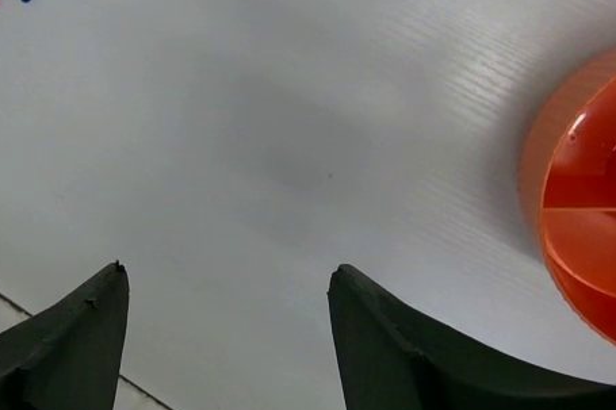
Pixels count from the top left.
Q: Along the viewing direction, how far away is the round orange plastic divided bowl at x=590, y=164? No need to be exact.
A: 29 centimetres
Q: To center the gripper on the round orange plastic divided bowl, go left or right?
A: right
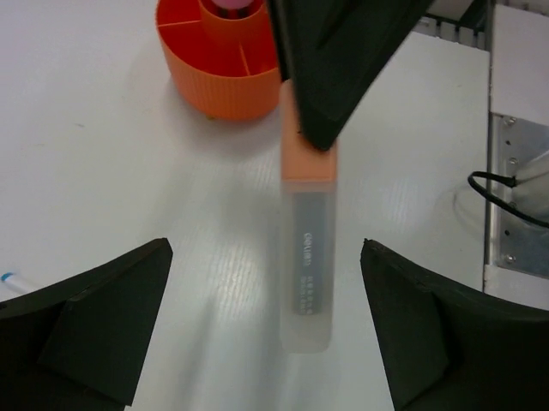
Q: Along the viewing direction, how far away is the orange bowl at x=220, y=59? No need to be exact.
A: 34 centimetres
Q: To center the gripper on the orange bowl, go left or right?
A: left
